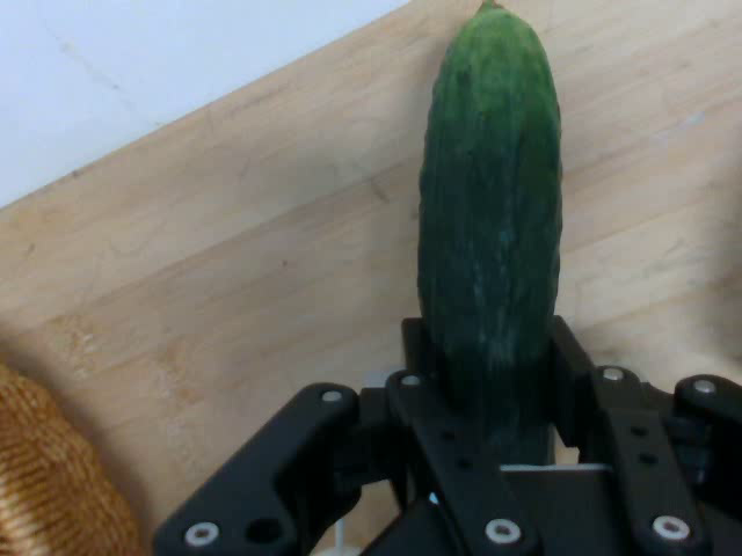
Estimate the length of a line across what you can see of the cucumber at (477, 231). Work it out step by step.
True span ≈ 3.3 cm
Edge pixels: (420, 230), (560, 234)
Span in pixels = √((560 - 420)² + (234 - 230)²) = 140 px
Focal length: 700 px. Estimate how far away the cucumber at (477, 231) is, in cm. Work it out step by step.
Depth = focal length · true span / span in pixels = 700 · 3.3 / 140 = 16.5 cm
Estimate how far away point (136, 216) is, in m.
0.23
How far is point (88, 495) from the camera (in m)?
0.22
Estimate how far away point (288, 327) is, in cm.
22.0
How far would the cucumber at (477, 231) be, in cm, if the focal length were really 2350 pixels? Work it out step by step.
Depth = focal length · true span / span in pixels = 2350 · 3.3 / 140 = 55.4 cm
